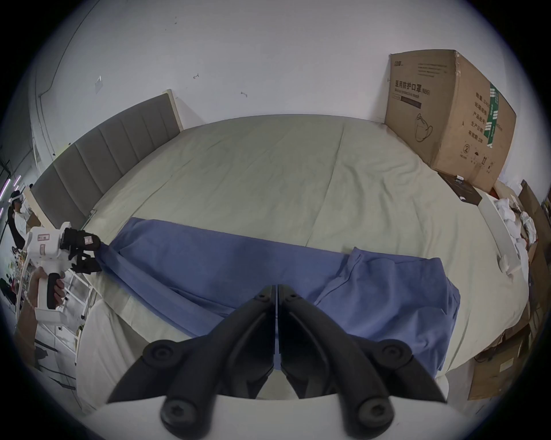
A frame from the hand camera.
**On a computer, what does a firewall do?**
It filters network traffic.

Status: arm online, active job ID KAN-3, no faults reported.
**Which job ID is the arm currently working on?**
The active job ID is KAN-3.

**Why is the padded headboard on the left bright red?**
It isn't red; it's grey.

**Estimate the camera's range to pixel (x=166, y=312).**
17.6 cm.

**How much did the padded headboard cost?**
The photo can't tell me what the headboard cost.

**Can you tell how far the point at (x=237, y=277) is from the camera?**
21.2 cm.

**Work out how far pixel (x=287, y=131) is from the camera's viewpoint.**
63.1 cm.

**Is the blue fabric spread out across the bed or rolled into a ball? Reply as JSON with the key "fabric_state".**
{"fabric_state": "spread out"}

